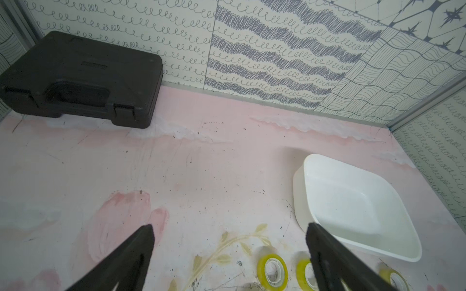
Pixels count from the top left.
If this image were split down the middle into two tiles, which tile would hold the black case at [76, 75], right or left?
A. left
B. right
A
Would someone who claims the black case at [76, 75] lies left of the image centre be mistaken?
A. no
B. yes
A
If this photo were mirrored horizontally, on which side of the yellow roll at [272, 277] would the gripper appear, right or left?
A. left
B. right
B
